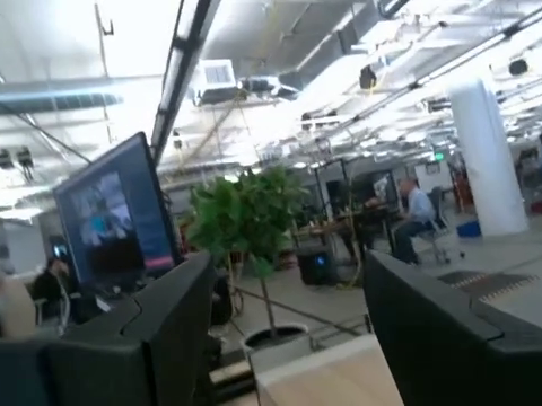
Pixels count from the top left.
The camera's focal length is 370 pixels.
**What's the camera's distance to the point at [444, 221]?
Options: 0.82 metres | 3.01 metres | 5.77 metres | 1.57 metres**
5.77 metres

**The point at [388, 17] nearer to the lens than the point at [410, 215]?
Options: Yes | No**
Yes

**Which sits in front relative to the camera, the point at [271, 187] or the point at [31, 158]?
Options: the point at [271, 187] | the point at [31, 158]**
the point at [271, 187]

